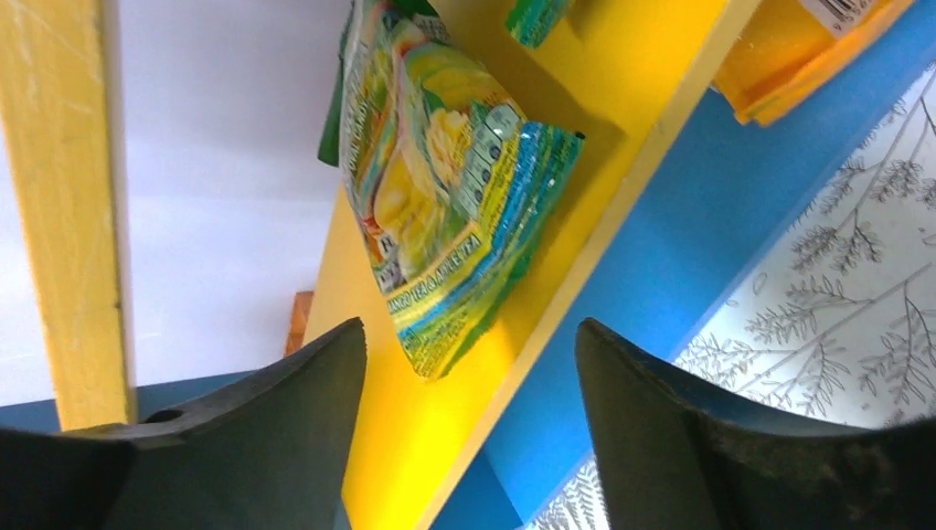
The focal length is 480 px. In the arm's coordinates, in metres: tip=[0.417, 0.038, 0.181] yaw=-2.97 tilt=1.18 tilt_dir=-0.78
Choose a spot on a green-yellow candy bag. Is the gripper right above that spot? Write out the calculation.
Green-yellow candy bag: at (442, 188)
Where the gripper would land: (469, 329)
Gap right in the picture ≈ -0.020 m
Gap up in the picture ≈ 0.047 m
Picture right, in the arm's axes = (cos(yaw), sin(yaw)) = (cos(-2.97), sin(-2.97)) = (-0.985, -0.171)
Picture up, in the arm's axes = (-sin(yaw), cos(yaw)) = (0.171, -0.985)
Move = gap right · picture right + gap up · picture up = -0.020 · (-0.985, -0.171) + 0.047 · (0.171, -0.985) = (0.028, -0.043) m
New position = tip + move = (0.417, 0.038) + (0.028, -0.043) = (0.445, -0.005) m
Distance to move = √(0.028² + (-0.043)²) = 0.051 m
Lined up (within 0.02 m)? 0.051 ≥ 0.02, so no
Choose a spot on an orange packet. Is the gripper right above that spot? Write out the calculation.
Orange packet: at (795, 55)
Where the gripper would land: (469, 329)
Gap right in the picture ≈ 0.046 m
Gap up in the picture ≈ 0.098 m
Picture right, in the arm's axes = (cos(yaw), sin(yaw)) = (cos(-2.97), sin(-2.97)) = (-0.985, -0.171)
Picture up, in the arm's axes = (-sin(yaw), cos(yaw)) = (0.171, -0.985)
Move = gap right · picture right + gap up · picture up = 0.046 · (-0.985, -0.171) + 0.098 · (0.171, -0.985) = (-0.029, -0.104) m
New position = tip + move = (0.417, 0.038) + (-0.029, -0.104) = (0.388, -0.066) m
Distance to move = √((-0.029)² + (-0.104)²) = 0.108 m
Lined up (within 0.02 m)? 0.108 ≥ 0.02, so no
